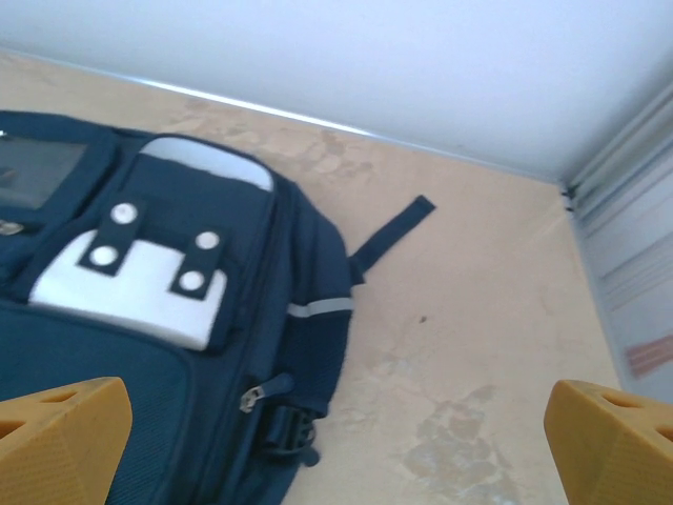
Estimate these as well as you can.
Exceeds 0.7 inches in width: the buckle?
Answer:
yes
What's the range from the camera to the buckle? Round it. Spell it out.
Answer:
eleven inches
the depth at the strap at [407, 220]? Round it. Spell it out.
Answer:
nineteen inches
